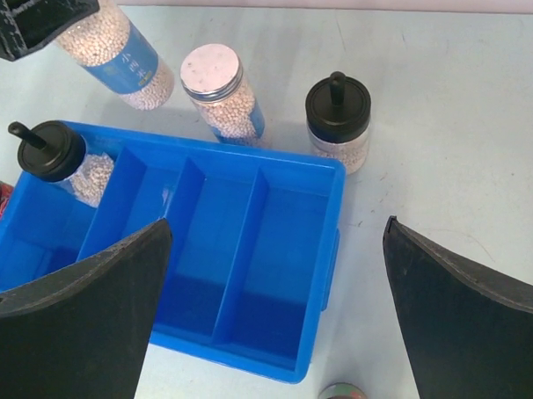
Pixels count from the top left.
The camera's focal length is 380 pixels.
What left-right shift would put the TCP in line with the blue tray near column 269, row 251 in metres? left by 0.009 m
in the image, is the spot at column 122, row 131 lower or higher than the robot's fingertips higher
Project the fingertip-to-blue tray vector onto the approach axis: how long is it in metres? 0.129 m
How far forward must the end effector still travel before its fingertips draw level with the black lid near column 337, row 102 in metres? 0.195 m
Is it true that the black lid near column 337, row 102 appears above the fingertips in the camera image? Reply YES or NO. YES
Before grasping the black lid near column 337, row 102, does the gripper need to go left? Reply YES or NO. NO
